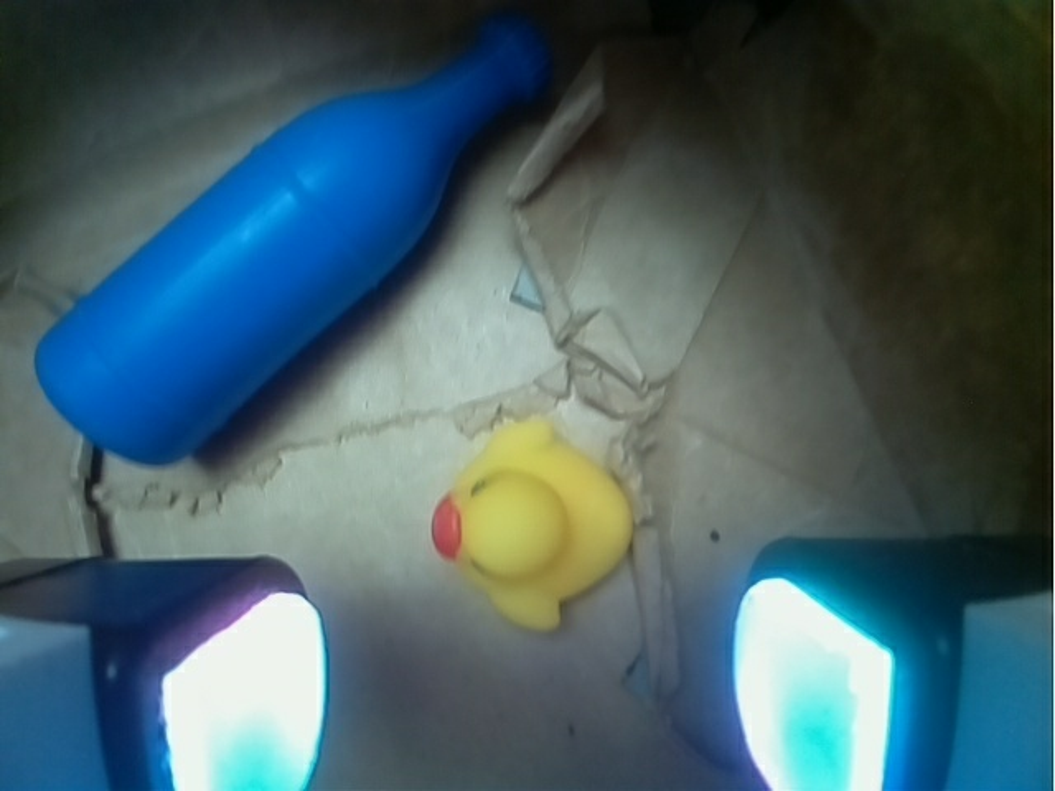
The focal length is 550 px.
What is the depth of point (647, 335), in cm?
11.0
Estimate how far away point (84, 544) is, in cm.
10.8
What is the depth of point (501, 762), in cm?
9.9
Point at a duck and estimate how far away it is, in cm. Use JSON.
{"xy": [533, 519], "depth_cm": 9.1}
